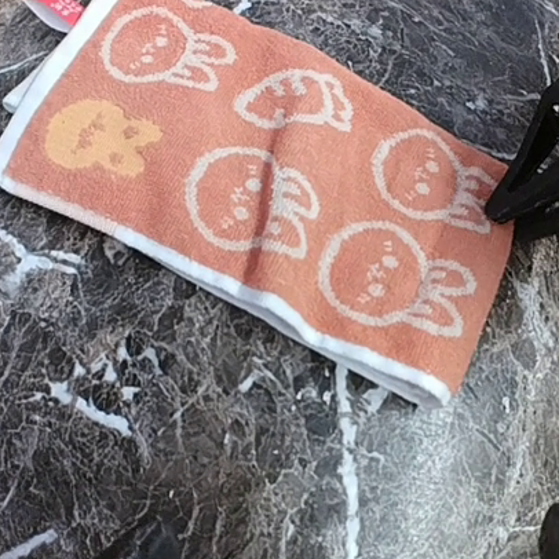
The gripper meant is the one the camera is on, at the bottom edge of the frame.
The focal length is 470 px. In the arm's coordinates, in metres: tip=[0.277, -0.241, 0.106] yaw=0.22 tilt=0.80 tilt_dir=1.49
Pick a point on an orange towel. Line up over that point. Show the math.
Orange towel: pixel (179, 127)
Going straight down, the gripper lands at: (293, 501)
Error right in the image ≈ -0.060 m
Error up in the image ≈ 0.156 m
Image right, in the arm's axes = (cos(yaw), sin(yaw)) = (cos(0.22), sin(0.22)) = (0.976, 0.218)
Image up, in the arm's axes = (-sin(yaw), cos(yaw)) = (-0.218, 0.976)
Move = error right · image right + error up · image up = -0.060 · (0.976, 0.218) + 0.156 · (-0.218, 0.976) = (-0.093, 0.139) m
New position = tip + move = (0.277, -0.241) + (-0.093, 0.139) = (0.184, -0.102) m
Distance to move = √((-0.093)² + 0.139²) = 0.167 m
Lined up before the move (within 0.02 m)? 0.167 ≥ 0.02, so no
